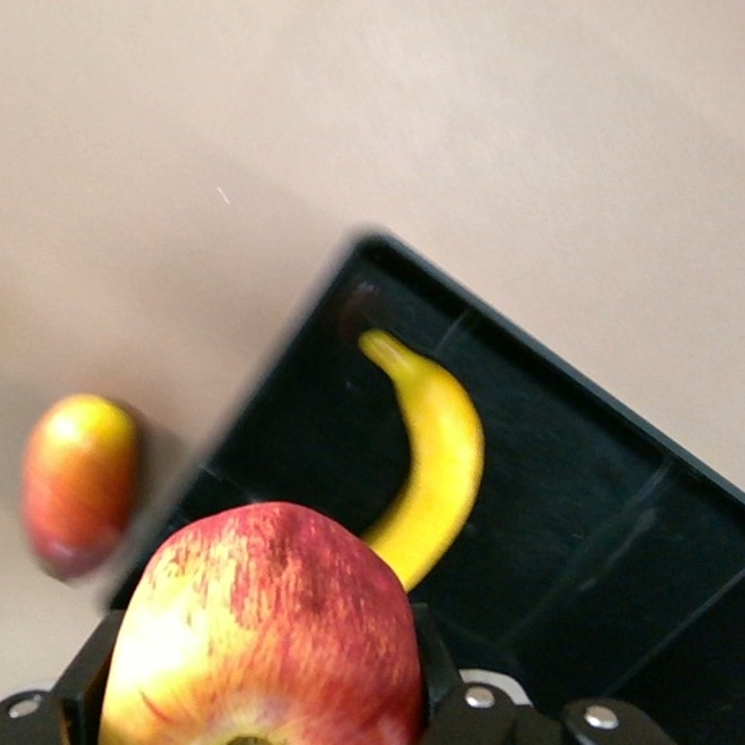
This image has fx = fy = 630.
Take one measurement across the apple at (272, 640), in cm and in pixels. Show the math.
Actual size ≈ 5.9 cm
Edges: (117, 640), (416, 640)
Size in the image = 416 - 117 = 299 px
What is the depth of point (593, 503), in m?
0.377
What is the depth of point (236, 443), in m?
0.393
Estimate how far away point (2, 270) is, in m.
0.381
